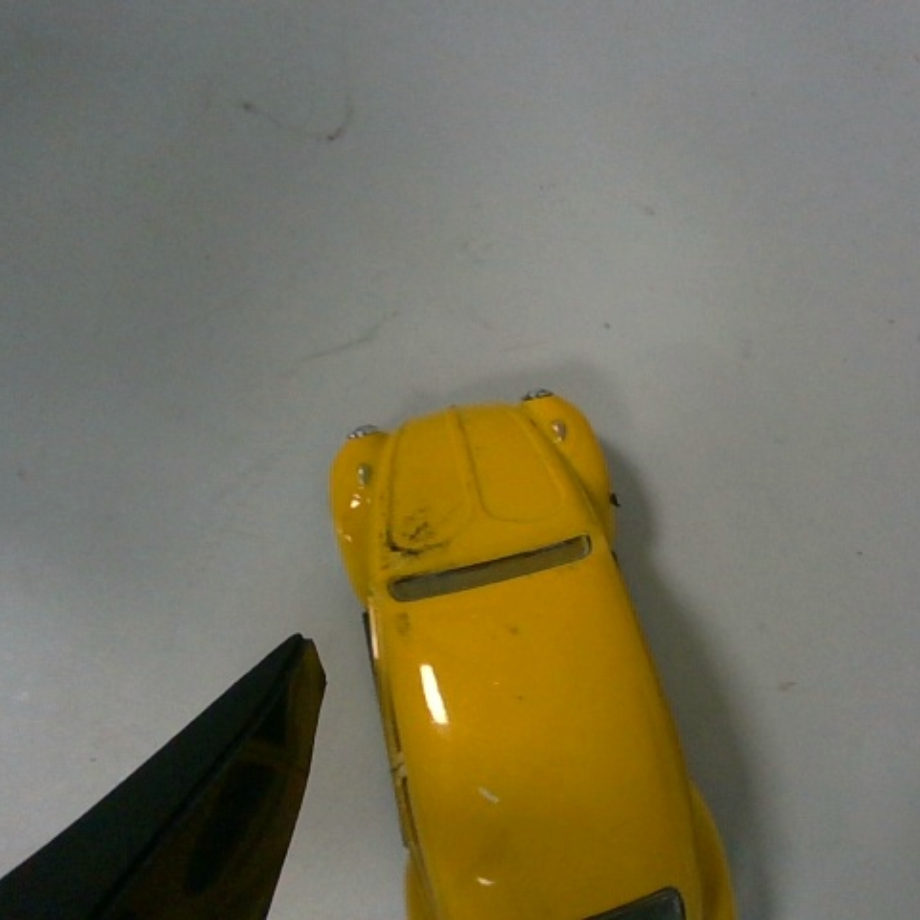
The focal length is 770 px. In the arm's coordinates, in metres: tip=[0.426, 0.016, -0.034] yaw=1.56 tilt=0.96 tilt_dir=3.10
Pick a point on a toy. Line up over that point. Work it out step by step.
Toy: at (547, 796)
Where the gripper would land: (584, 654)
Offset right in the image ≈ -0.005 m
Offset up in the image ≈ -0.019 m
Image right, in the arm's axes = (cos(yaw), sin(yaw)) = (cos(1.56), sin(1.56)) = (0.011, 1.000)
Image up, in the arm's axes = (-sin(yaw), cos(yaw)) = (-1.000, 0.011)
Move = offset right × image right + offset up × image up = -0.005 × (0.011, 1.000) + (-0.019) × (-1.000, 0.011) = (0.019, -0.005) m
Target = tip + move = (0.426, 0.016) + (0.019, -0.005) = (0.445, 0.011) m
Distance to move = √(0.019² + (-0.005)²) = 0.01965 m
Lined up before moving (within 0.02 m)? 0.01965 < 0.02, so yes
